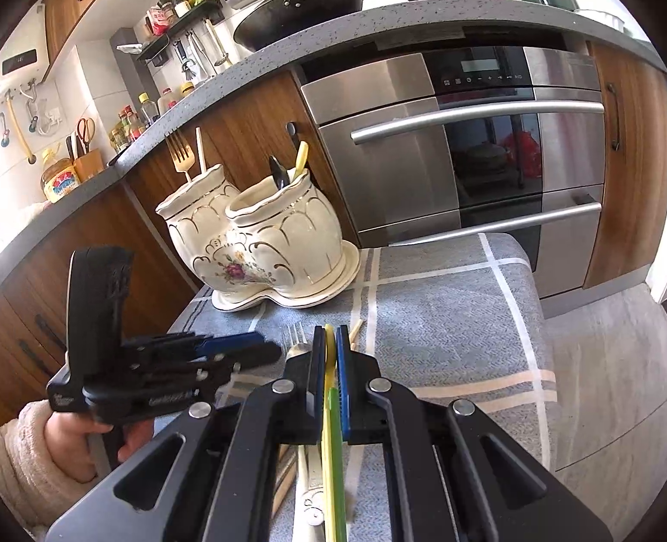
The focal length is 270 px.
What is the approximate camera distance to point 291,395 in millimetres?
74

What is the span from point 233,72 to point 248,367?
1.353 feet

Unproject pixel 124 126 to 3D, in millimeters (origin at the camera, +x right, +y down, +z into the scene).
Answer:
(-783, -545, 650)

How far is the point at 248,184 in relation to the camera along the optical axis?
46.4cm

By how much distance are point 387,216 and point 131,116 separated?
37.41 inches

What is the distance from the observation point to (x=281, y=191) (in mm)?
188

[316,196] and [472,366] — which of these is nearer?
[472,366]

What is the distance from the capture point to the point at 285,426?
0.216ft

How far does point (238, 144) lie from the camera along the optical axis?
0.414 m

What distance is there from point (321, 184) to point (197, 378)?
0.388m

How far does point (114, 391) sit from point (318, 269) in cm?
17.9

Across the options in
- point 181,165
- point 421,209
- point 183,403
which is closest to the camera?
point 183,403

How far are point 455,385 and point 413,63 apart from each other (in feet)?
1.371

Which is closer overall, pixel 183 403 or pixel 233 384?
pixel 183 403

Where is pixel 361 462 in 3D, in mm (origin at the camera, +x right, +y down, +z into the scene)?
(18, 116, 129)

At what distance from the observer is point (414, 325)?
198mm

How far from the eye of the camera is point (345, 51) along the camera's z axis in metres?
0.371

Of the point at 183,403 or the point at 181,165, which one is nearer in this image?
the point at 183,403

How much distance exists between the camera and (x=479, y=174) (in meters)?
0.395

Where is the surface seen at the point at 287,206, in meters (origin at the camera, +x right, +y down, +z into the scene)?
(-0.035, -0.049, 0.195)

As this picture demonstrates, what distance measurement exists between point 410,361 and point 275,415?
132mm

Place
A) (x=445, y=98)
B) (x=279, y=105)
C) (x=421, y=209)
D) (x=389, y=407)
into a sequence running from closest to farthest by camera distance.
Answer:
(x=389, y=407) → (x=445, y=98) → (x=279, y=105) → (x=421, y=209)

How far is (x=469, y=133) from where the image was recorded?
353mm
